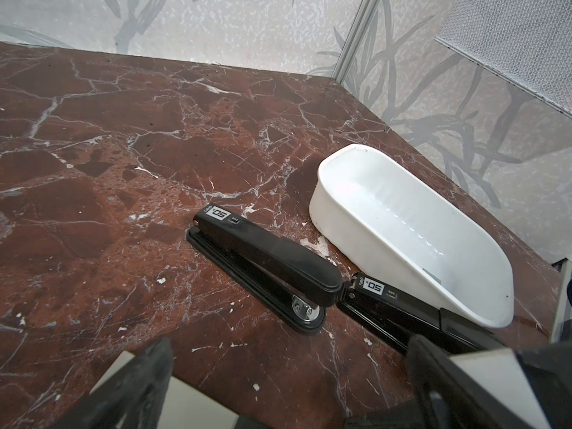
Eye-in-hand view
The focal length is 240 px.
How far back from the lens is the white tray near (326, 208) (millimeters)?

276

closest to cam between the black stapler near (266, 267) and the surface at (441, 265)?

black stapler near (266, 267)

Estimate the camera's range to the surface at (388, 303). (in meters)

0.227

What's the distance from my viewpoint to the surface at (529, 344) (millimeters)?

309

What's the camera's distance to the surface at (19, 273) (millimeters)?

183

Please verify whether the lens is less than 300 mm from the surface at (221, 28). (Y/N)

N

